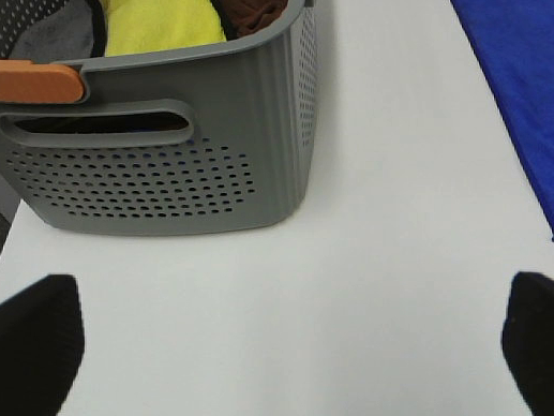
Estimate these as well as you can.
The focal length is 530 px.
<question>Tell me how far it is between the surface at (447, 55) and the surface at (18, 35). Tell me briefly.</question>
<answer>That's roughly 41.0 centimetres.</answer>
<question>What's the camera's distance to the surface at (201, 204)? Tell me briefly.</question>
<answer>Estimated at 40.1 centimetres.</answer>
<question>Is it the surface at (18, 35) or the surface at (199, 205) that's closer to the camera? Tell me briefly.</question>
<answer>The surface at (199, 205).</answer>
